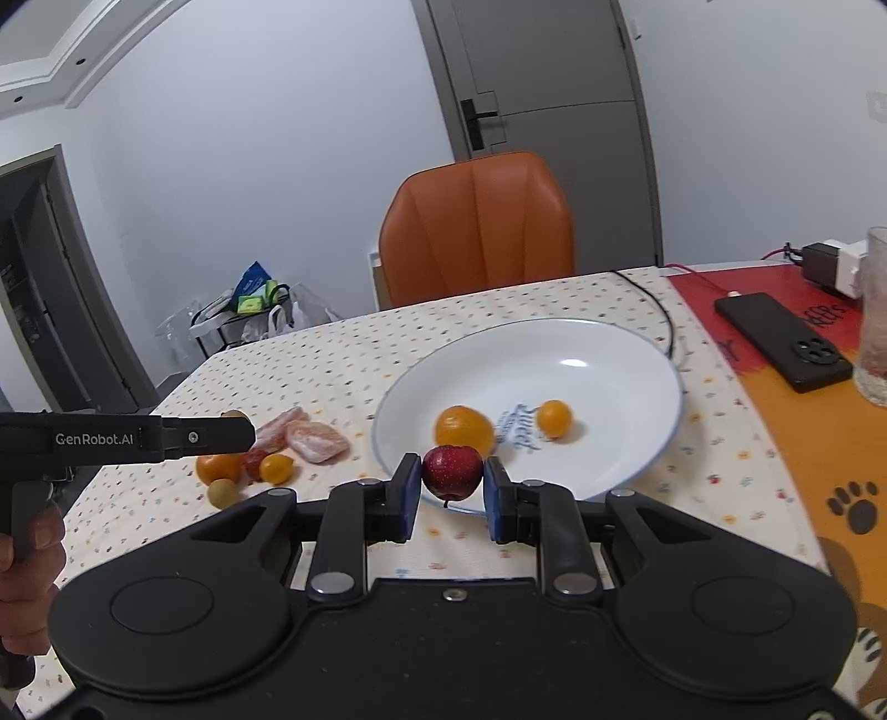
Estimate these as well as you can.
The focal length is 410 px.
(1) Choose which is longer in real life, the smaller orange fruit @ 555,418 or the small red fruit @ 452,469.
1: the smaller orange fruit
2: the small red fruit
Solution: 1
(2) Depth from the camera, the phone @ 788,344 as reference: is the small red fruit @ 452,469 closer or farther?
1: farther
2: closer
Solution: 2
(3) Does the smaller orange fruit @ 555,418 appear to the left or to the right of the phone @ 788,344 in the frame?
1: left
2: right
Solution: 1
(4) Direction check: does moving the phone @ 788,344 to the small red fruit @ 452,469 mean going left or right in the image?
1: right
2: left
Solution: 2
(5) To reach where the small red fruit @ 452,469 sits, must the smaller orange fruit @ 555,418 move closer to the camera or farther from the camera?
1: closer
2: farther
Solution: 1
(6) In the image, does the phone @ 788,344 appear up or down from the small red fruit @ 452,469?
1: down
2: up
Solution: 2
